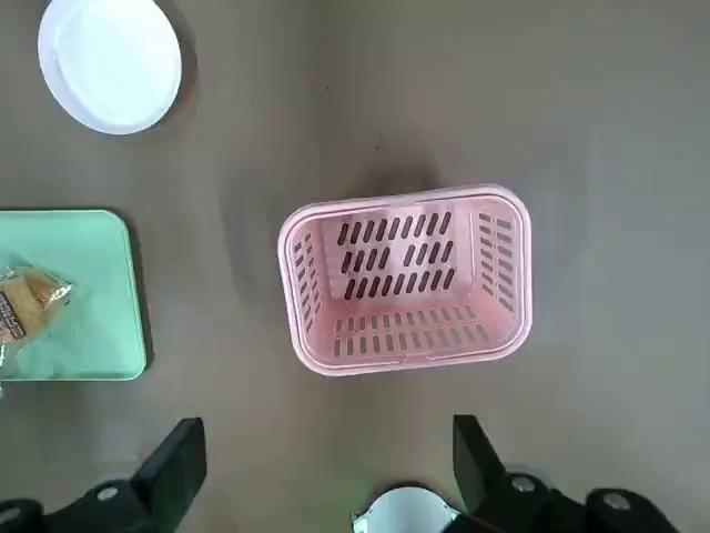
In camera coordinates, the basket near x=405, y=278 has a depth of 629 millimeters.
The surface at x=151, y=381 is at a depth of 681 millimeters.
The distance between the camera and the surface at x=79, y=199 comes out to 613 millimeters.
Comparing how far the surface at x=488, y=297 and the surface at x=343, y=512 are from the camera, the nearer is the surface at x=488, y=297.
The surface at x=71, y=361 appears at a camera distance of 672 millimeters.
The basket near x=405, y=278 lies at a distance from the surface at x=270, y=73 of about 335 millimeters.
The depth of the surface at x=270, y=73 is 567 millimeters.
